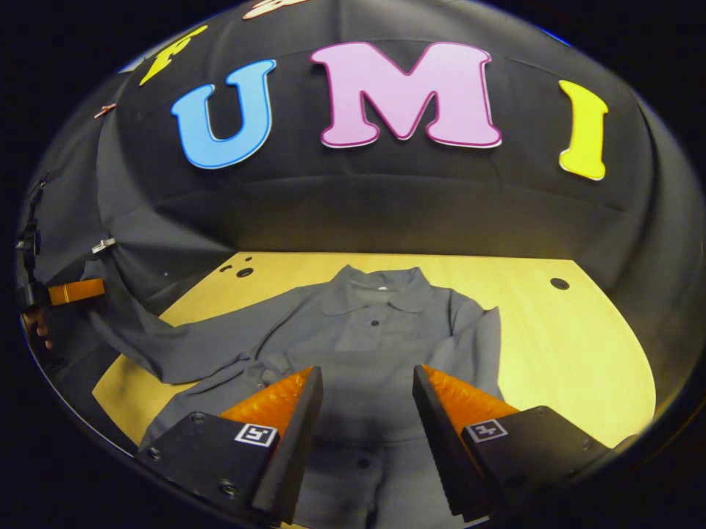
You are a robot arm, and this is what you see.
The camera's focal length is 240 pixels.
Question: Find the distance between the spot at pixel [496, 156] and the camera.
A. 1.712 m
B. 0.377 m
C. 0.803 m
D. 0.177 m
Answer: B.

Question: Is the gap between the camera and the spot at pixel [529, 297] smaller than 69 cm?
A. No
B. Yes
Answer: B.

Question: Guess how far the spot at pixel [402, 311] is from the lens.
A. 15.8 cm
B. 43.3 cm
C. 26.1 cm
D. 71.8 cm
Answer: B.

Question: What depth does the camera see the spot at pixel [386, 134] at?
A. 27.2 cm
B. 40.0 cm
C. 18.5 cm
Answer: B.

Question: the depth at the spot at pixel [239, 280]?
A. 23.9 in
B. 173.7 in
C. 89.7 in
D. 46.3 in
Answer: A.

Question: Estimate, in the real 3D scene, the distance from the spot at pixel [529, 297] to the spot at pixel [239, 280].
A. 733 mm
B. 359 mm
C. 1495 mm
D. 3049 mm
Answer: A.

